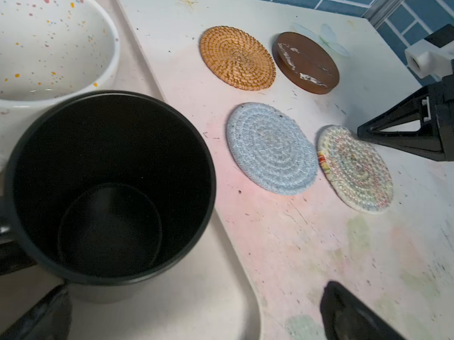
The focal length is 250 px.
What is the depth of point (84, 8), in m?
0.15
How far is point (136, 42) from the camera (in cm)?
27.3
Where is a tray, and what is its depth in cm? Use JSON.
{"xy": [196, 311], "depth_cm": 17.7}
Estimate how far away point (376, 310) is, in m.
0.23
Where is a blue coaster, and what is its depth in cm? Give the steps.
Pixel: (271, 149)
Edge pixels: (238, 106), (302, 190)
Size in the image = sqrt((302 - 238)^2 + (190 - 106)^2) = 106 px
Actual size ≈ 10.7 cm
Distance from the camera = focal length * actual size / size in the image = 250 * 10.7 / 106 = 25.2 cm
